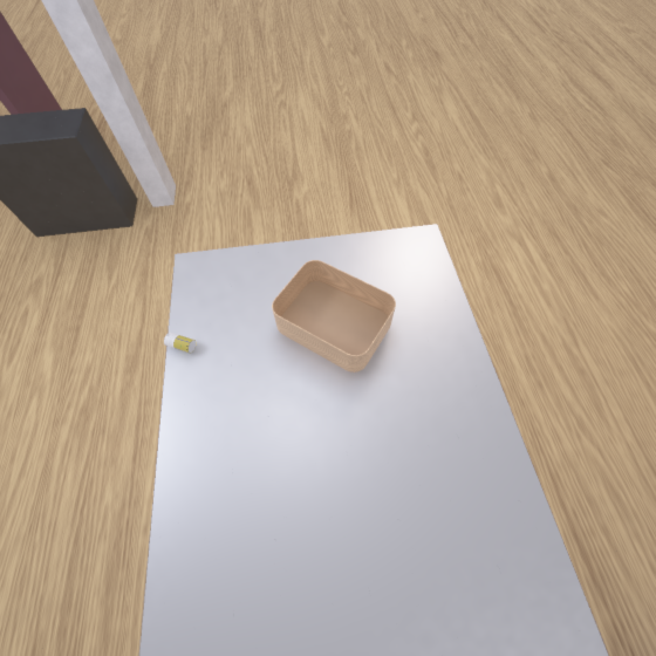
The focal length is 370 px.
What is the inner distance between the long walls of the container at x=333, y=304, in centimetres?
14.2cm
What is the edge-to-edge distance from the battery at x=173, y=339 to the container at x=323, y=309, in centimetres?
15.1cm
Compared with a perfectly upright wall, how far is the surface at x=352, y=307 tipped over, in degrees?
90 deg
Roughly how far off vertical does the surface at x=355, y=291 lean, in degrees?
1 deg
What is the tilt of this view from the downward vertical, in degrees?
30 deg
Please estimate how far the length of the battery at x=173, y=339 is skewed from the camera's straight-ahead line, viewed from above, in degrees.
70 deg
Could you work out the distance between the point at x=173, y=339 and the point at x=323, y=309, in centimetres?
28.3cm
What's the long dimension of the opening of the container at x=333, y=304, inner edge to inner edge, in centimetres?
19.0cm
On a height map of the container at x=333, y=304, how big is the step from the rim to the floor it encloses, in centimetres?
6.4cm
